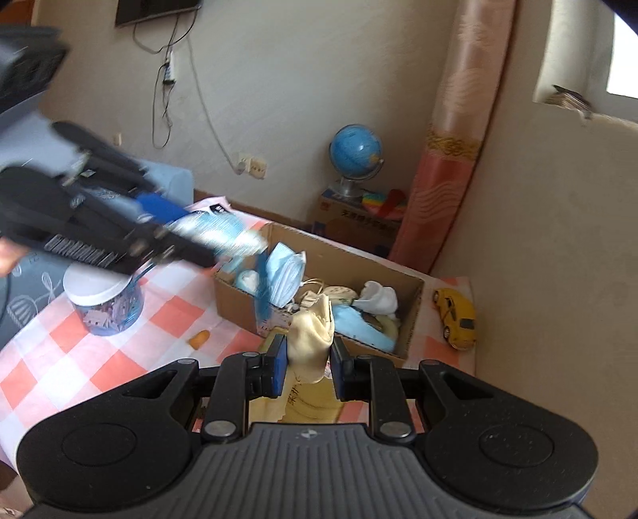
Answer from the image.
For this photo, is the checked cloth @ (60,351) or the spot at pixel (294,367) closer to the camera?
the spot at pixel (294,367)

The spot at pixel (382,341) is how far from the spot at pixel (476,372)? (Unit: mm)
around 161mm

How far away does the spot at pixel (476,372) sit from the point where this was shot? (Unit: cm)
around 34.3cm

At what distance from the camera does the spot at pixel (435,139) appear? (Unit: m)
around 0.683m

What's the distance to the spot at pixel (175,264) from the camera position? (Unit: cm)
around 42.8cm

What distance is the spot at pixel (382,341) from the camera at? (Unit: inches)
around 12.4in

